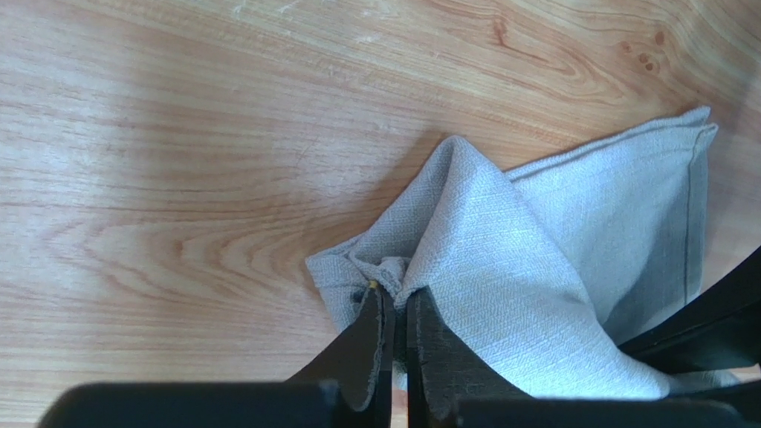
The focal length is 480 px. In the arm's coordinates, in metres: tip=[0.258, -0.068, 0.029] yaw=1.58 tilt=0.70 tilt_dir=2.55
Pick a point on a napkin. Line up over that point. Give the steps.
Napkin: at (548, 263)
Where the gripper would land: (373, 269)
Gap right in the image ≈ 0.065 m
Gap up in the image ≈ -0.003 m
Image right, in the arm's axes = (cos(yaw), sin(yaw)) = (cos(1.58), sin(1.58)) = (-0.009, 1.000)
Image up, in the arm's axes = (-sin(yaw), cos(yaw)) = (-1.000, -0.009)
Move = gap right × image right + gap up × image up = 0.065 × (-0.009, 1.000) + (-0.003) × (-1.000, -0.009) = (0.002, 0.065) m
New position = tip + move = (0.258, -0.068) + (0.002, 0.065) = (0.260, -0.003) m
Distance to move = √(0.002² + 0.065²) = 0.065 m
Lined up to begin with (within 0.02 m)? 0.065 ≥ 0.02, so no
